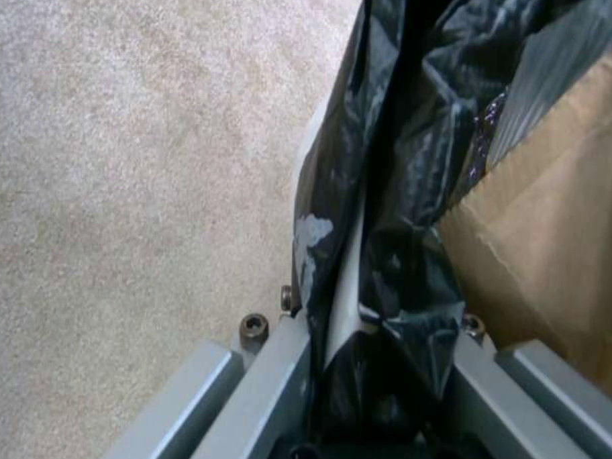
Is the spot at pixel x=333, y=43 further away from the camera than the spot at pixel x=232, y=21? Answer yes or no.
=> yes
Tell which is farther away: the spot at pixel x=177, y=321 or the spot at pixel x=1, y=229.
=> the spot at pixel x=177, y=321
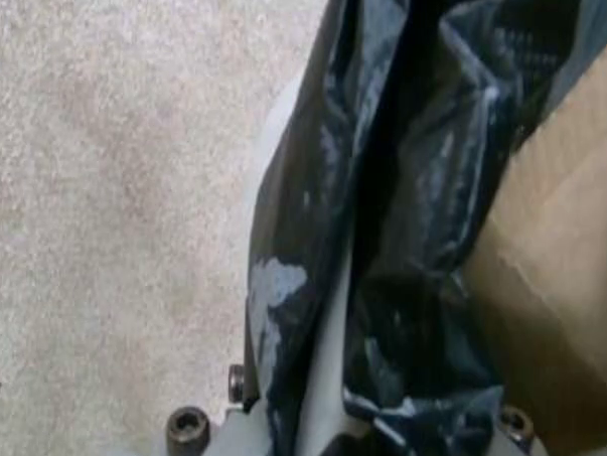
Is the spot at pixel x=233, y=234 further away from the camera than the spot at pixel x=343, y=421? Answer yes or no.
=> yes
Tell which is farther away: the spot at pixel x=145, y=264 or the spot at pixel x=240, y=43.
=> the spot at pixel x=240, y=43
